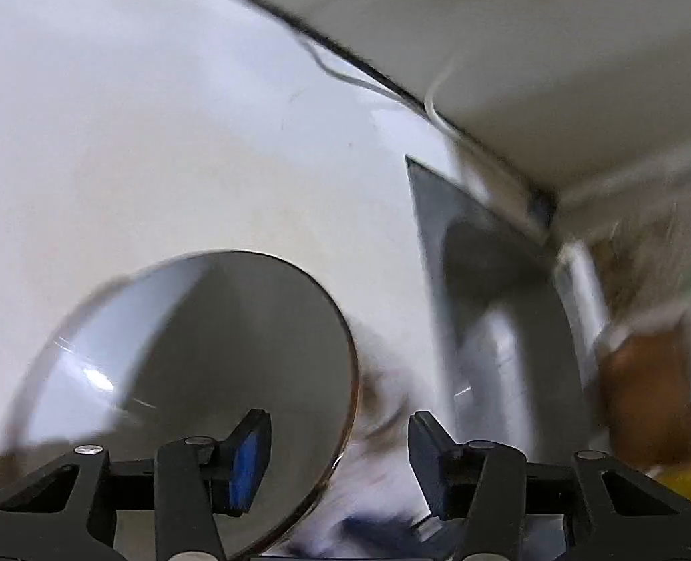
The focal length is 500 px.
Prompt: distance camera pixel [112, 421]
(Unit: cm) Answer in JSON.
Response: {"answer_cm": 16.7}

Prompt: Give me the range from the camera to pixel [549, 83]. (Unit: cm) Answer in JSON.
Response: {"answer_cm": 44.7}

Prompt: How far from pixel [116, 116] is pixel [322, 229] (cm)? Answer in JSON.
Response: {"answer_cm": 14.3}

Prompt: How much greater is the camera distance to pixel [642, 81] than to pixel [322, 229] (cm)? Answer in JSON.
Response: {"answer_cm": 12.5}

Prompt: I want to know how far pixel [98, 73] is from the camera. (Unit: cm) Answer in JSON.
Response: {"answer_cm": 22.1}

